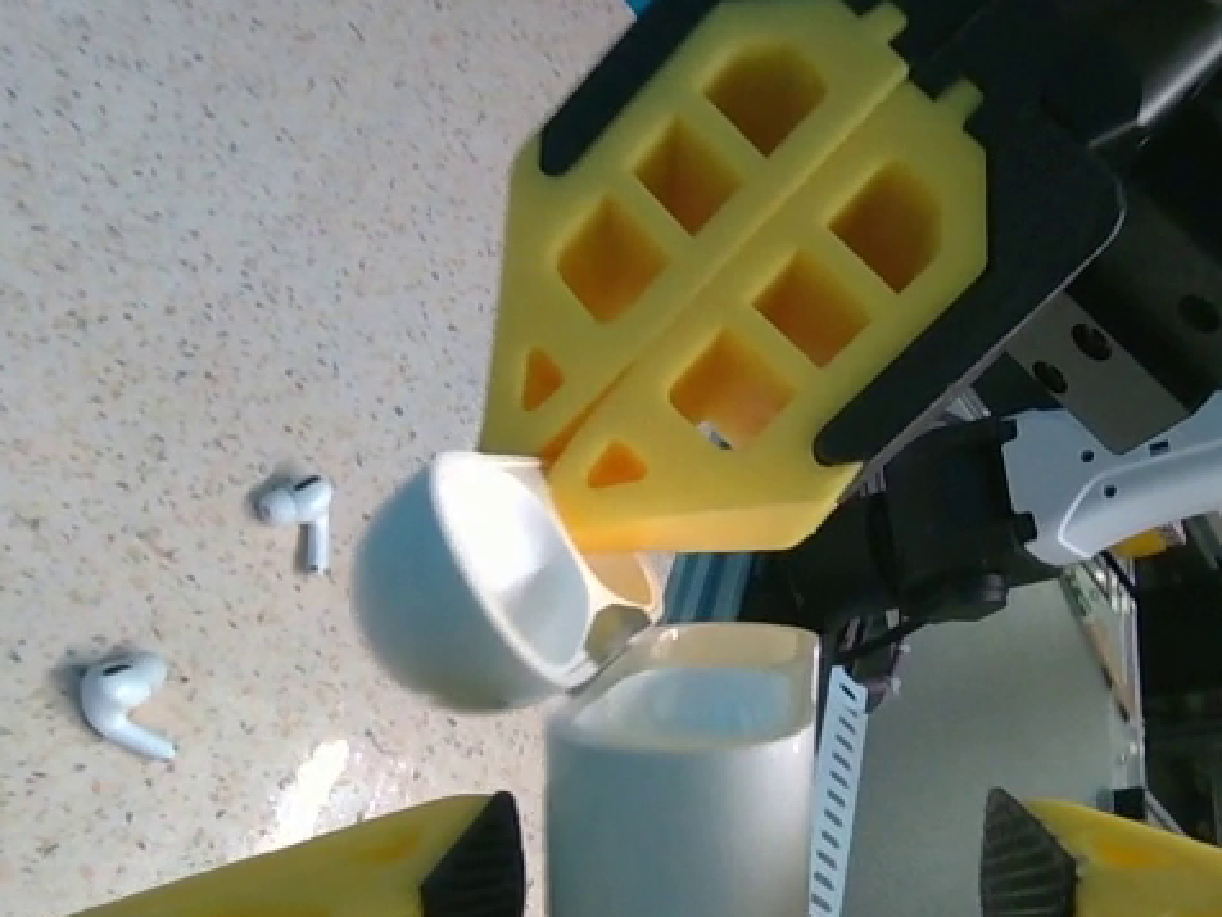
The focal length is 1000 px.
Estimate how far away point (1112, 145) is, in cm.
9.8
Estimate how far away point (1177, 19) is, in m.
0.10
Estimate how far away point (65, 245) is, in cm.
30.0
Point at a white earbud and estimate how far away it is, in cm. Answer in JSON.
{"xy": [114, 687], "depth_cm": 26.6}
